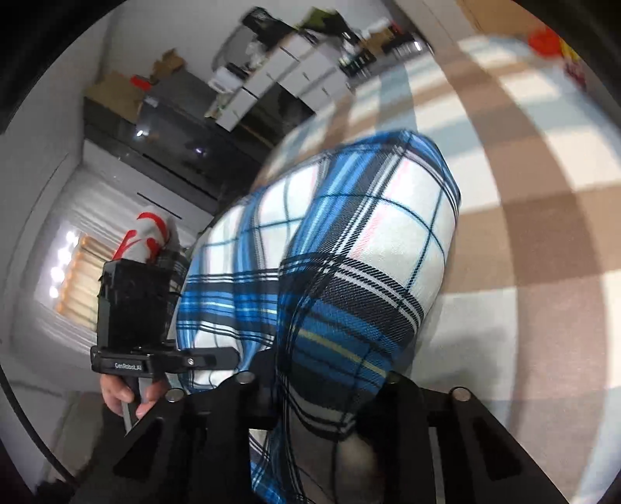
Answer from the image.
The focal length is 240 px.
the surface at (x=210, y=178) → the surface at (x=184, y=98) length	90 cm.
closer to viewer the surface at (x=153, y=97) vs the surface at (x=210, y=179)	The surface at (x=153, y=97).
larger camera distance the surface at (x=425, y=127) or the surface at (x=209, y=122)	The surface at (x=209, y=122).
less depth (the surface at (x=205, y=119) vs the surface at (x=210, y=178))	The surface at (x=205, y=119).
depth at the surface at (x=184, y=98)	133 cm.
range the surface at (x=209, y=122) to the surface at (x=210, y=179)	71 cm.
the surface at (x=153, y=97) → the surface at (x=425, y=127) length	200 cm.
